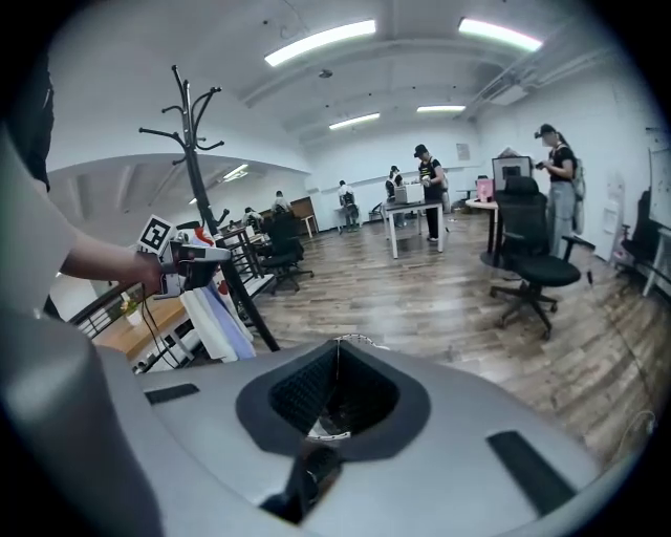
- Given pixel column 220, row 170 and pixel column 286, row 292, return the one closer to the camera.
- Of pixel column 220, row 170 and pixel column 286, row 292, nearest the camera position is pixel column 286, row 292.
- distance camera pixel column 204, row 282
A rough figure will do.
- Pixel column 204, row 282 lies at roughly 0.3 meters from the camera.
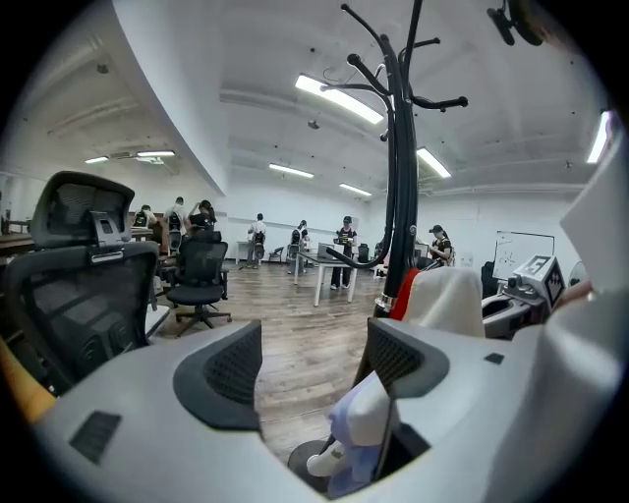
- Given pixel column 217, row 190 and pixel column 295, row 345, return the one closer to the camera.
- Of pixel column 217, row 190 and pixel column 295, row 345, nearest the camera position is pixel column 295, row 345.
- distance camera pixel column 217, row 245
A rough figure will do.
- Pixel column 217, row 245 lies at roughly 1.6 meters from the camera.
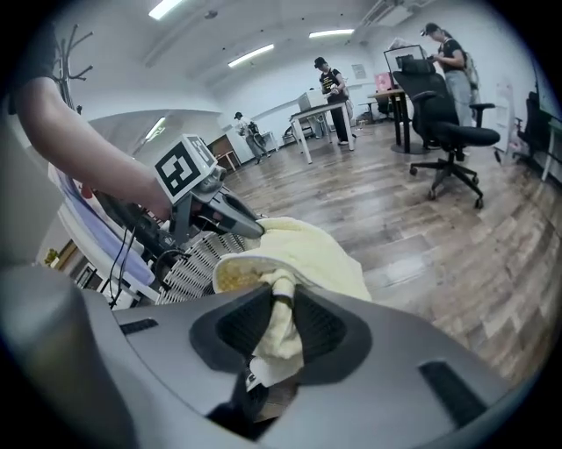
- Given pixel column 375, row 134 and pixel column 373, row 126, return the one closer to the camera.
- Of pixel column 375, row 134 and pixel column 373, row 126, nearest the camera position is pixel column 375, row 134.
- distance camera pixel column 299, row 153
A rough figure will do.
- Pixel column 299, row 153 lies at roughly 2.8 meters from the camera.
